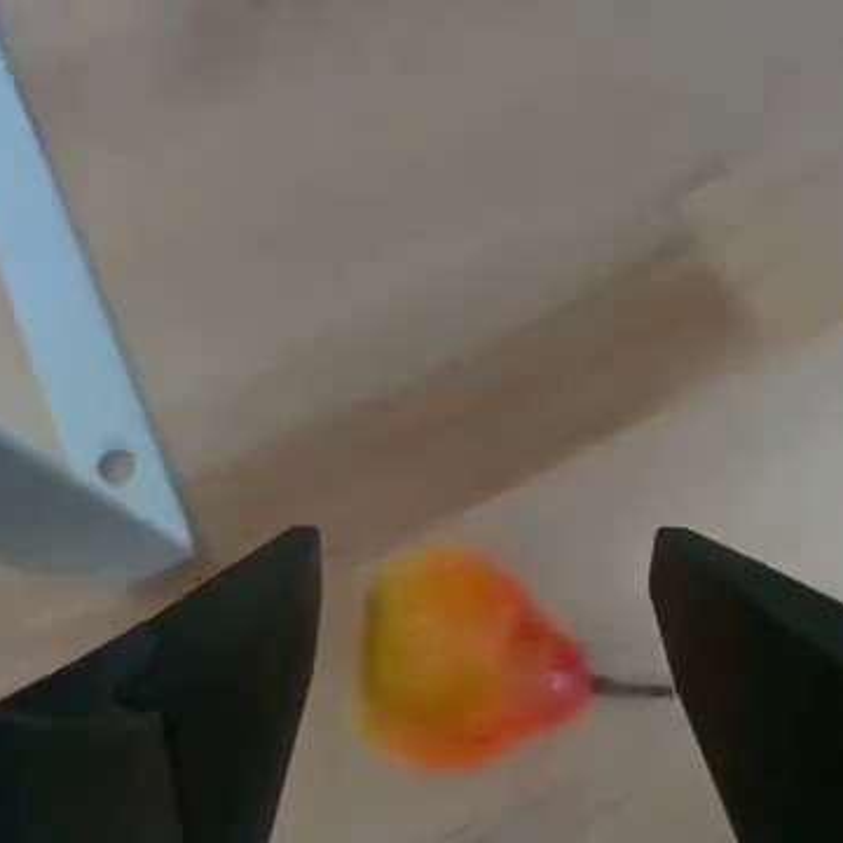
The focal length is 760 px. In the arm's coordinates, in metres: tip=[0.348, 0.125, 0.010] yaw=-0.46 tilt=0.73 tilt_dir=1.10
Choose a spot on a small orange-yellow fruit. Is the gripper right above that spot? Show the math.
Small orange-yellow fruit: pixel (457, 666)
Spot straight below the gripper: (498, 566)
Offset right in the image: about -0.007 m
Offset up in the image: about -0.016 m
Image right, in the arm's axes = (cos(yaw), sin(yaw)) = (cos(-0.46), sin(-0.46)) = (0.896, -0.444)
Image up, in the arm's axes = (-sin(yaw), cos(yaw)) = (0.444, 0.896)
Move = offset right * image right + offset up * image up = -0.007 * (0.896, -0.444) + (-0.016) * (0.444, 0.896) = (-0.013, -0.011) m
Target = tip + move = (0.348, 0.125) + (-0.013, -0.011) = (0.335, 0.114) m
Length of the move = sqrt((-0.013)^2 + (-0.011)^2) = 0.017 m
Lined up (within 0.02 m)? 0.017 < 0.02, so yes
